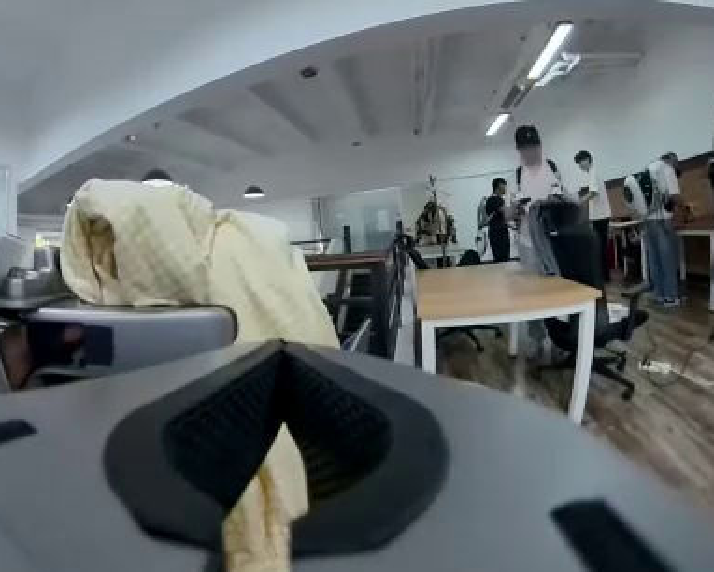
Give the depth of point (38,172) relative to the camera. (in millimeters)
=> 1669 millimeters.
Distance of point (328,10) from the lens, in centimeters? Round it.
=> 102 centimeters.
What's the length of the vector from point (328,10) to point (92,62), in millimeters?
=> 2376 millimeters.
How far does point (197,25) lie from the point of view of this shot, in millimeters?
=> 1140 millimeters.
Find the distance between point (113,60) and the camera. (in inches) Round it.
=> 50 inches.
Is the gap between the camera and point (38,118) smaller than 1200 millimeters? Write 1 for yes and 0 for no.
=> 0
